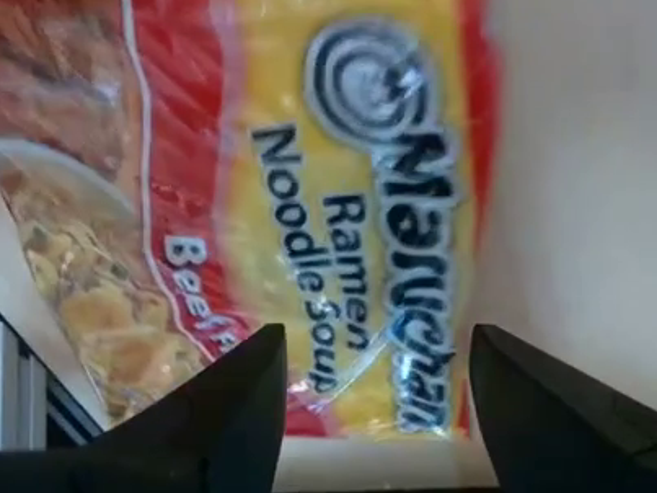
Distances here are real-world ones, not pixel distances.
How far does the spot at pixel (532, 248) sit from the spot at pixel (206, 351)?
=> Somewhere around 0.09 m.
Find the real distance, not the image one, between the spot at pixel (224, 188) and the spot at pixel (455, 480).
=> approx 0.15 m
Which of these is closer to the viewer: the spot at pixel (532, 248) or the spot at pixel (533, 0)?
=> The spot at pixel (533, 0), by the look of it.
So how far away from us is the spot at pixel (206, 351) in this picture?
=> Maybe 0.14 m.
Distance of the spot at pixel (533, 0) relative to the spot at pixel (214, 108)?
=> ~0.06 m
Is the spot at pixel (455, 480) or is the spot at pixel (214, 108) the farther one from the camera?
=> It's the spot at pixel (455, 480).
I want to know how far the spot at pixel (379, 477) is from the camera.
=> The spot at pixel (379, 477) sits about 0.20 m away.
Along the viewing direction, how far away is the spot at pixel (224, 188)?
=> Depth: 0.11 m.
